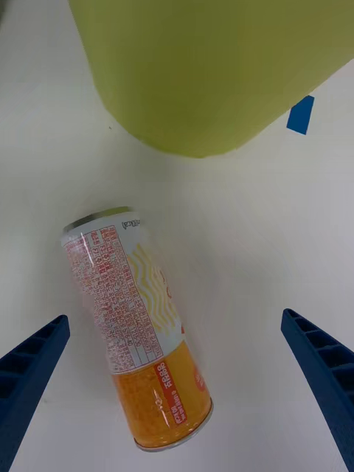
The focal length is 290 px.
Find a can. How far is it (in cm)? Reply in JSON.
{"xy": [136, 335], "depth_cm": 15.4}
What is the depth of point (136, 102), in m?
0.171
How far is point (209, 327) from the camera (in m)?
0.215
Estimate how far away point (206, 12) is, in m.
0.095
